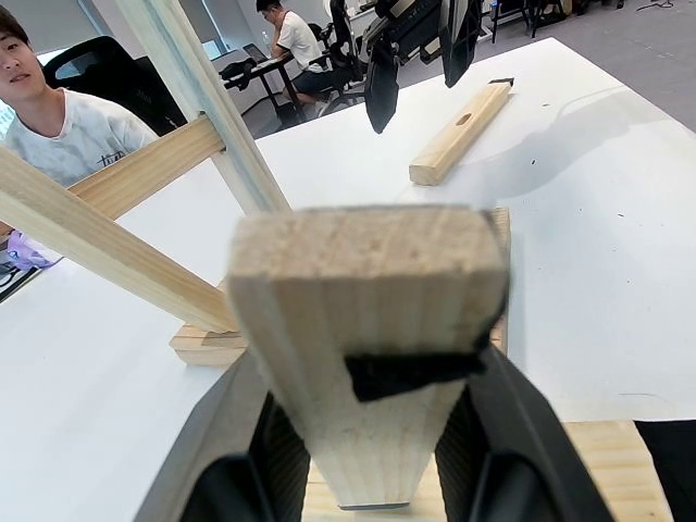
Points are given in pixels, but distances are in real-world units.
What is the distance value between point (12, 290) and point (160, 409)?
0.569m

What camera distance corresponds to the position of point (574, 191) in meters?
0.258

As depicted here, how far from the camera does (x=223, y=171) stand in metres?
0.271

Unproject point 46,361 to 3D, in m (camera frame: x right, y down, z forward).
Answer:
(-0.327, 0.081, 0.342)

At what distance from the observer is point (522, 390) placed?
6.3 centimetres

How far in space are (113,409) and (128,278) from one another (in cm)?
12.6

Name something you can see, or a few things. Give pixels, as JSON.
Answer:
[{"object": "crossbar", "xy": [370, 327]}]

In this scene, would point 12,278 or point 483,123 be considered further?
point 12,278

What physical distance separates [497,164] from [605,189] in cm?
10.6

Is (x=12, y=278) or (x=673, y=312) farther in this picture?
(x=12, y=278)

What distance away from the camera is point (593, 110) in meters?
0.346

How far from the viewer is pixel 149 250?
7.63 inches

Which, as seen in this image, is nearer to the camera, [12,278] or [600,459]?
[600,459]

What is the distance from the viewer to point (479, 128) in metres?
0.390

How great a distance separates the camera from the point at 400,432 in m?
0.067

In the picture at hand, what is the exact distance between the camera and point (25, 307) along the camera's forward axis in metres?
0.484

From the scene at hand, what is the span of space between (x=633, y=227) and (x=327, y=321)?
0.810 feet

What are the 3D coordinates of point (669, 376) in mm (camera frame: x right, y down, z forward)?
(133, 40, 141)
